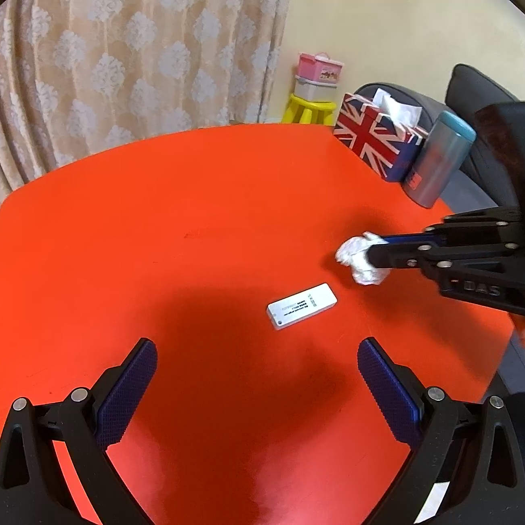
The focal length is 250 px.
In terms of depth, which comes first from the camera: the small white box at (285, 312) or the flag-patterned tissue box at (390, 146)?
The small white box is nearer the lens.
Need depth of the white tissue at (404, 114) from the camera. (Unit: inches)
11.9 inches.
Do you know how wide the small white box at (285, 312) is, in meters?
Best guess: 0.021 meters.
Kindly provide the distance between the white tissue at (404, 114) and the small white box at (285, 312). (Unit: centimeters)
Looks like 39.7 centimeters.
